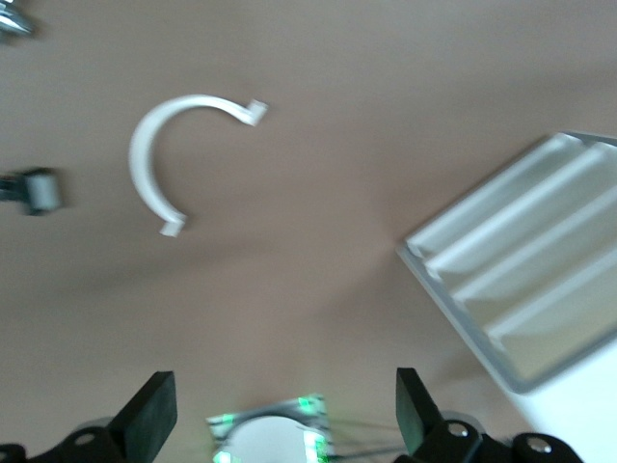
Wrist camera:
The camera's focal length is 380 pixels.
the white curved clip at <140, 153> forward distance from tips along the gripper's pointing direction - 277 millimetres
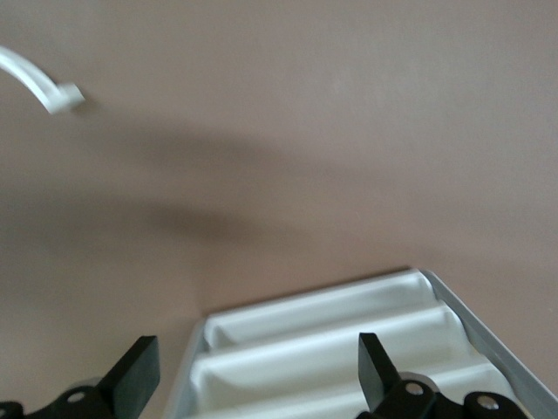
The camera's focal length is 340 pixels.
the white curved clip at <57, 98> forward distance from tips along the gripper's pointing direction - 152 millimetres
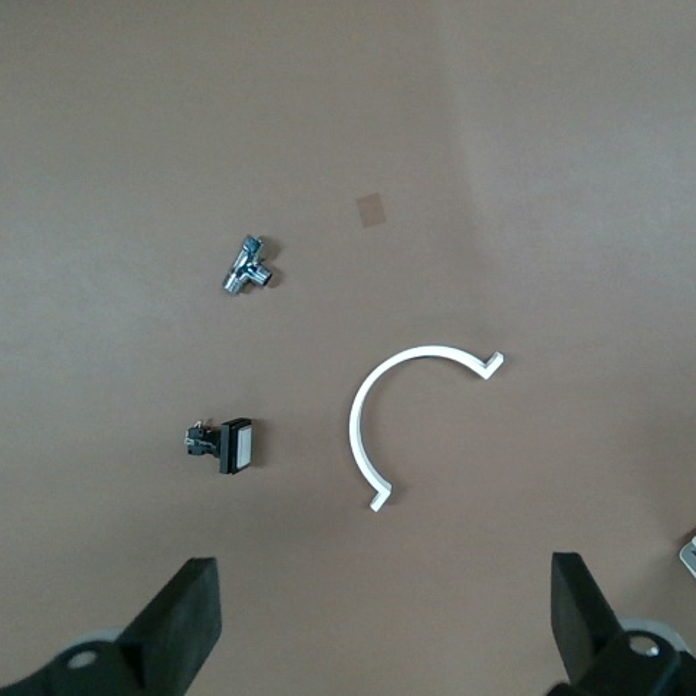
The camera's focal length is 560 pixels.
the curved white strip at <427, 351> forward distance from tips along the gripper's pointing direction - 390 millimetres
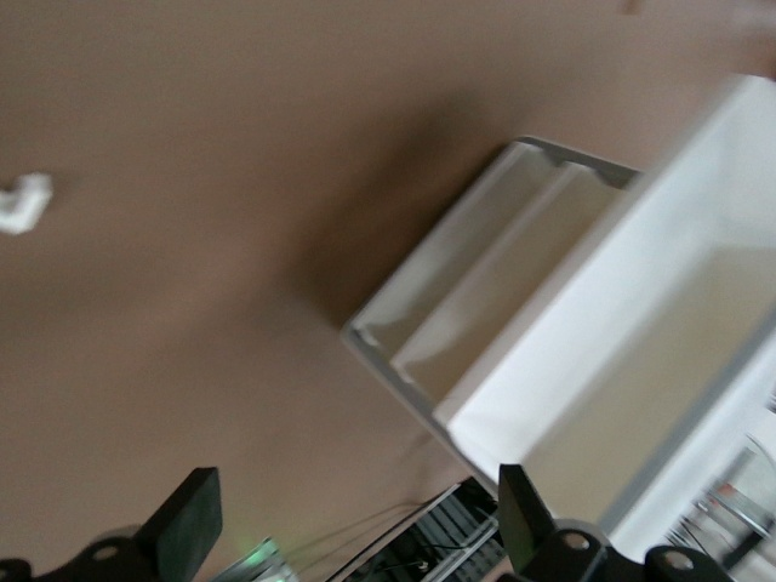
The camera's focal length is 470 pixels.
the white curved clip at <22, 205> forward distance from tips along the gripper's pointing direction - 91 millimetres
